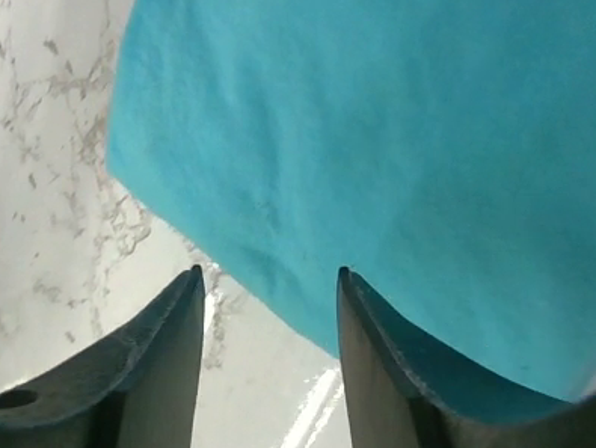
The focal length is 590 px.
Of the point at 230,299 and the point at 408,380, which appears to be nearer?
the point at 408,380

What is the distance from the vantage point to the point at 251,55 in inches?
8.15

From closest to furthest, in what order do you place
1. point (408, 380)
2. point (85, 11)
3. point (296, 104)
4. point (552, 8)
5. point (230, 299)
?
1. point (408, 380)
2. point (552, 8)
3. point (296, 104)
4. point (230, 299)
5. point (85, 11)

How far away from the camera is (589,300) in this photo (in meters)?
0.158

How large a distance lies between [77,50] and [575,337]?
0.276 m

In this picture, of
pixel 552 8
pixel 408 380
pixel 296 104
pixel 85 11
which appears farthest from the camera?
pixel 85 11

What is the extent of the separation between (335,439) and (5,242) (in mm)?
291

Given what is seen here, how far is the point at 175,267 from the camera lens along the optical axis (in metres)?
0.298

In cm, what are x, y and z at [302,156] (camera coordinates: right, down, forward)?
(0.1, -2.3, 20.3)

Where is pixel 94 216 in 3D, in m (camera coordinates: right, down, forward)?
(-0.118, -0.004, 0.336)

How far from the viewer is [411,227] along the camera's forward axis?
0.185 m

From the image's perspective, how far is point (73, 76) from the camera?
321mm

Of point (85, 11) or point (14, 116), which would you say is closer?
point (85, 11)

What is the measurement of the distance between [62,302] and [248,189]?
220mm

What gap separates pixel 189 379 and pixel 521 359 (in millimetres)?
97

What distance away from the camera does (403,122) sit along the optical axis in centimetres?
17.7

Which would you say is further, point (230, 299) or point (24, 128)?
point (24, 128)

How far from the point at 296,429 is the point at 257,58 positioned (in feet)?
0.534

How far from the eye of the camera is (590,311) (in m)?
0.159

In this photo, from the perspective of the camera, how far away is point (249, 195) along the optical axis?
219 mm

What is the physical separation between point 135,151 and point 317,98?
96 mm

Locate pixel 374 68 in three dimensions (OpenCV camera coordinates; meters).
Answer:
(0.023, -0.047, 0.178)

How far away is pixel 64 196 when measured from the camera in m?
0.353
